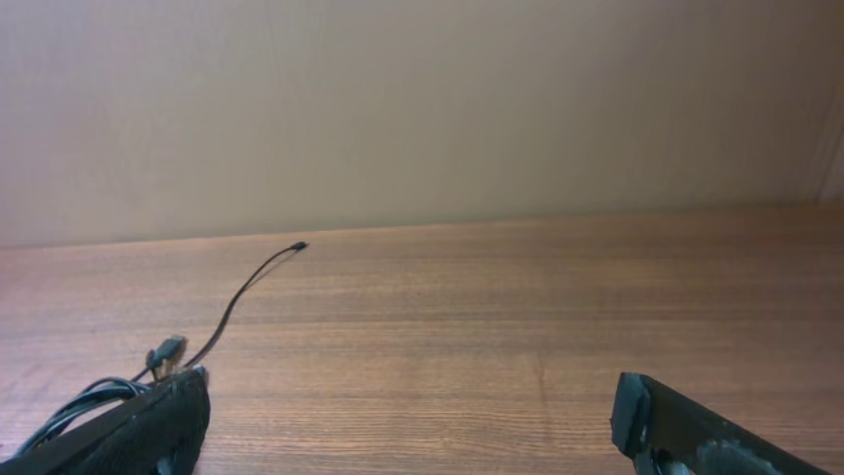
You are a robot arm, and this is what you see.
side-to-side offset of the coil located at (91, 395) from fingertips
Reply in plain English.
25.3 cm to the left to line up with the coil located at (91, 395).
Tool tip moves 9.8 cm along its heading. Still short of the coil located at (91, 395) afterwards? Write 1 for yes and 0 for no.
1
